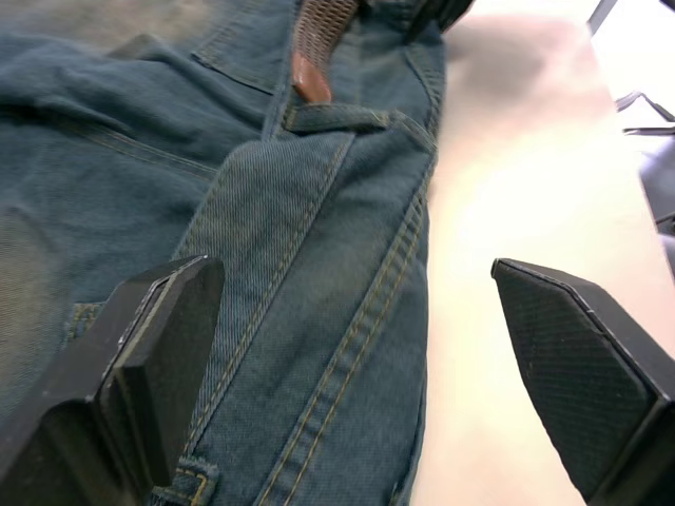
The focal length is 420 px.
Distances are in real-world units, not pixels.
From the point at (x=410, y=289), how far is the point at (x=589, y=365)? Roughly is fine. -> 129 mm.
Distance from the point at (x=341, y=429) to the point at (x=409, y=46)? Roughly is fine. -> 247 mm.
Which is nearer to us in this shot, the point at (x=341, y=429) or the point at (x=409, y=46)? -> The point at (x=341, y=429).
Need the camera-distance difference: the point at (x=344, y=100) minus the point at (x=589, y=365). Roughly is fine. -> 180 mm.
Give me the depth of the point at (x=410, y=289). Roughly is fine. -> 197 mm.
The point at (x=344, y=100) from the point at (x=214, y=395), distance? Roughly is fine. -> 178 mm.
